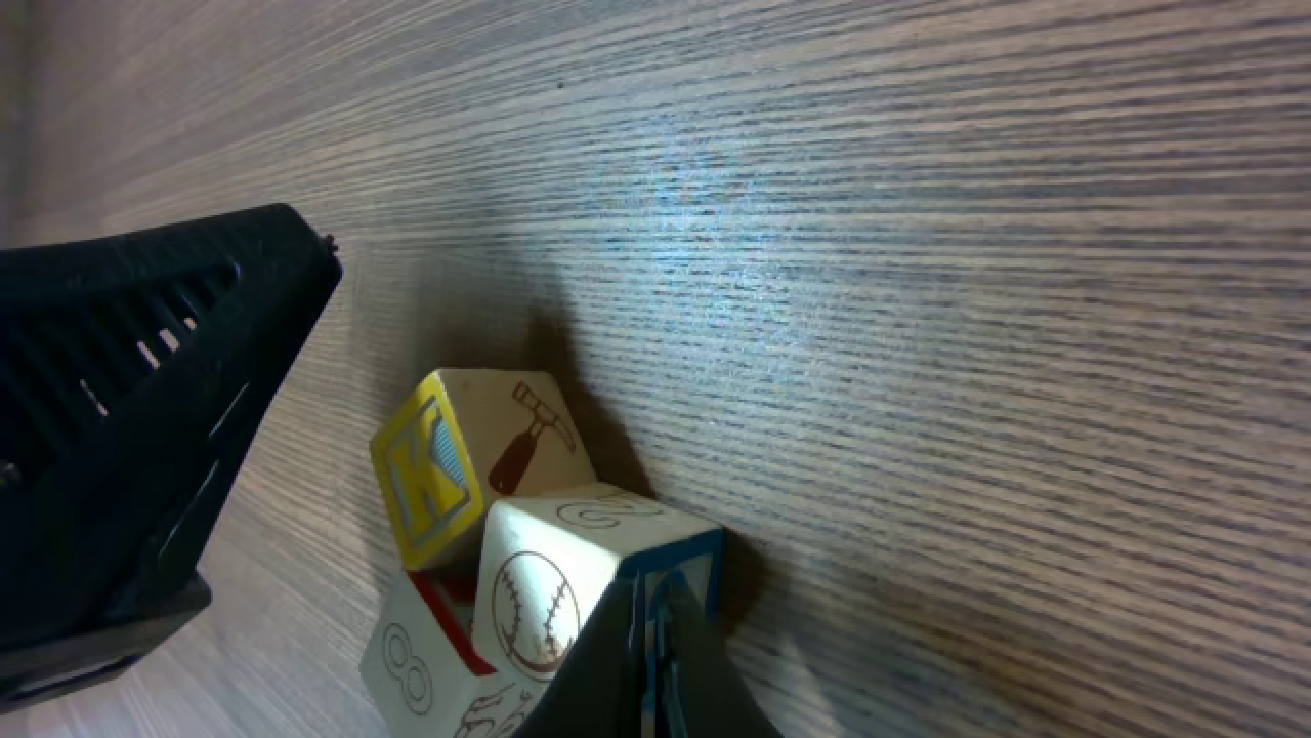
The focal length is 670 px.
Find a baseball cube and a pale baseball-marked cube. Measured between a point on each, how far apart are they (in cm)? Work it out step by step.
Baseball cube: at (439, 693), depth ~ 12.0 cm
Pale baseball-marked cube: at (476, 443), depth ~ 12.1 cm
Gap across the image ~ 4.6 cm
Depth gap = 12.1 - 12.0 = 0.1 cm
Total distance = sqrt(gap across the image**2 + depth gap**2) = sqrt(4.6**2 + 0.1**2) = 4.6 cm
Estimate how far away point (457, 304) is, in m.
0.170
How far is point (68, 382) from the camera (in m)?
0.121
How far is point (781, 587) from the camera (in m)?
0.112
